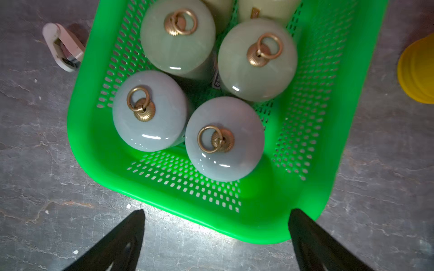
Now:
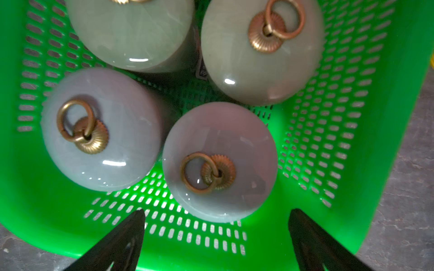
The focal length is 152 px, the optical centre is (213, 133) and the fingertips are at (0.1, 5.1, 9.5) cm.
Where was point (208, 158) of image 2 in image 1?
[217, 129]
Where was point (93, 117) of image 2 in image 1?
[148, 97]
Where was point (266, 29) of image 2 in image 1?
[257, 52]
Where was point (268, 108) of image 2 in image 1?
[266, 114]
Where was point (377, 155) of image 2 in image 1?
[332, 147]
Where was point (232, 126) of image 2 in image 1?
[235, 112]
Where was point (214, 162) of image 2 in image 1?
[220, 131]
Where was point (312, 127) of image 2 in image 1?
[295, 131]
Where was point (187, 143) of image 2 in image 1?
[203, 120]
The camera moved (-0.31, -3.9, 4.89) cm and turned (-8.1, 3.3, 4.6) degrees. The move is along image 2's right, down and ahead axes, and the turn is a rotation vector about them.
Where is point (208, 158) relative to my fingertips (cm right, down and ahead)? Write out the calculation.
Same point in image 1: (217, 129)
Lens distortion: small
Corrected for the turn = (217, 129) rotated by (8.1, -3.3, -4.6) degrees = (207, 107)
Shift in y = 107 - 158 = -51 px
Pixels from centre = 107 - 133 = -26 px
Depth = (focal length · move down - pixels from centre · move ahead) / shift = (152 · (-3.9) - (-26) · 4.89) / (-51) = (-592.8 - (-127.14)) / (-51) = -465.66 / (-51) = 9.1 cm
Right of the camera = (x - centre x) · depth / focal length = (208 - 213) · 9.1 / 152 = -0.3 cm
Down from the camera = (y - centre y) · depth / focal length = (158 - 133) · 9.1 / 152 = 1.5 cm
From the fingertips = (right, down, depth) - fingertips = (-0.3, 1.5, 9.1) - (0.1, 5.1, 9.5) = (-0.4, -3.6, -0.4) cm
Would the fingertips close on that exact spot? no
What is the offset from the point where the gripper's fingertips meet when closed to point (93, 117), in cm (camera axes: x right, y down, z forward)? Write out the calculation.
Same point in image 1: (148, 97)
Lens distortion: small, but non-square pixels can throw off triangulation
Depth by eye ≈ 9.4 cm
Right of the camera = (x - centre x) · depth / focal length = (93 - 213) · 9.4 / 152 = -7.4 cm
Down from the camera = (y - centre y) · depth / focal length = (117 - 133) · 9.4 / 152 = -1.0 cm
From the fingertips = (right, down, depth) - fingertips = (-7.4, -1.0, 9.4) - (0.1, 5.1, 9.5) = (-7.5, -6.1, -0.1) cm
Would the fingertips close on that exact spot? no
